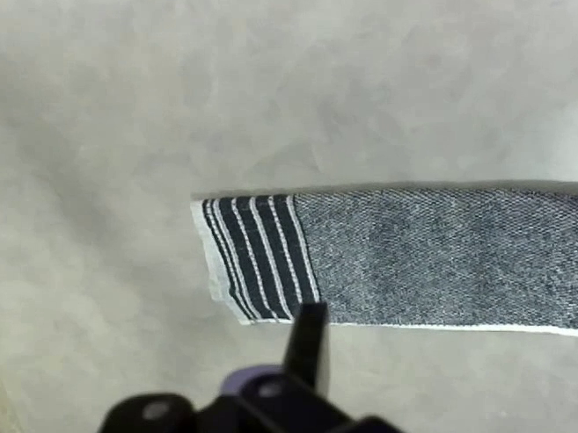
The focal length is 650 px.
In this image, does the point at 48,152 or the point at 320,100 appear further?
the point at 48,152

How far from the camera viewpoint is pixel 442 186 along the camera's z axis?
0.567 metres

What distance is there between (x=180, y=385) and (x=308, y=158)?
37.0cm

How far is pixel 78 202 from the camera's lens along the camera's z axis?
28.88 inches

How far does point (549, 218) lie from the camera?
1.705ft

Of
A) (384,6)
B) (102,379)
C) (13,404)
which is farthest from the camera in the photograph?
(13,404)

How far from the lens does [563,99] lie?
1.625 ft

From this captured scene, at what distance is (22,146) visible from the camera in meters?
0.724

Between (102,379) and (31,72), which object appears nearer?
(31,72)

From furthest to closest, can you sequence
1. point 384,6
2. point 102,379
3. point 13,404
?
point 13,404 → point 102,379 → point 384,6

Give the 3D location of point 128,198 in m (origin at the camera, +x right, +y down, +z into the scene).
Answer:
(-0.163, -0.017, 0.706)

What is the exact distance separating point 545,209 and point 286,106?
0.244 m

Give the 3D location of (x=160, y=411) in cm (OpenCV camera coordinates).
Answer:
(-2.1, 3.2, 10.8)

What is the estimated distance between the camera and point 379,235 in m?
0.596

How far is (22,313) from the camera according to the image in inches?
33.64

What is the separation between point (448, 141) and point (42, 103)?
403 millimetres

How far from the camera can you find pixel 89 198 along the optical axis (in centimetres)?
72.6

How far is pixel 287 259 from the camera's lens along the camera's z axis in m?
0.652

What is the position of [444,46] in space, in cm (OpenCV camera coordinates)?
(12.5, -13.7, 51.4)

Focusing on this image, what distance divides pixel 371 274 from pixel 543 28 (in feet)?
0.881

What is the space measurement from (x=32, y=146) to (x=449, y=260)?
1.458ft

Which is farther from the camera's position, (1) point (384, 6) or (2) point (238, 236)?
(2) point (238, 236)

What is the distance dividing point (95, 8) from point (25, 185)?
0.228 meters
